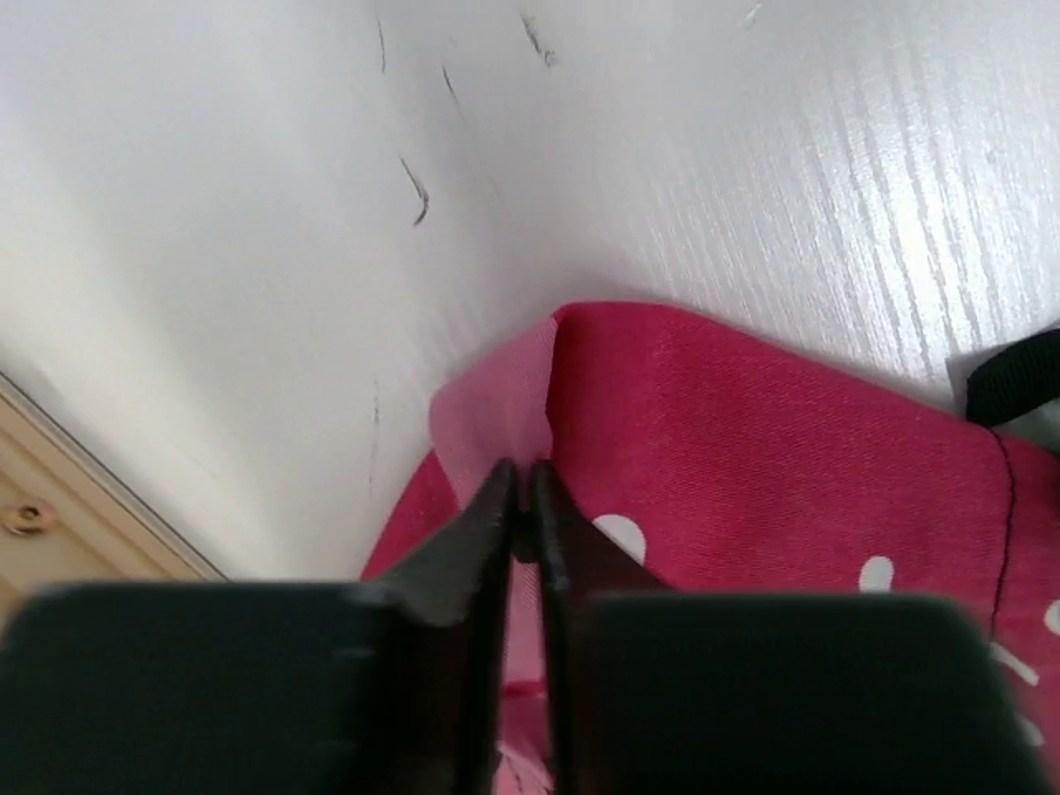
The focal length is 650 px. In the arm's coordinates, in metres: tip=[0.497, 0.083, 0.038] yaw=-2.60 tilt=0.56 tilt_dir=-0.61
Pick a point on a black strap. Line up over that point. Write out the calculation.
Black strap: pixel (1017, 381)
Where the gripper would land: (520, 475)
Gap right in the picture ~ 0.101 m
Gap up in the picture ~ 0.027 m
Picture right, in the arm's axes = (cos(yaw), sin(yaw)) = (cos(-2.60), sin(-2.60)) = (-0.857, -0.516)
Picture up, in the arm's axes = (-sin(yaw), cos(yaw)) = (0.516, -0.857)
Move = gap right * picture right + gap up * picture up = 0.101 * (-0.857, -0.516) + 0.027 * (0.516, -0.857) = (-0.073, -0.075) m
Goal = tip + move = (0.497, 0.083) + (-0.073, -0.075) = (0.424, 0.008) m
Distance to move = sqrt((-0.073)**2 + (-0.075)**2) = 0.105 m
Lined up to begin with (within 0.02 m)? 0.105 >= 0.02, so no
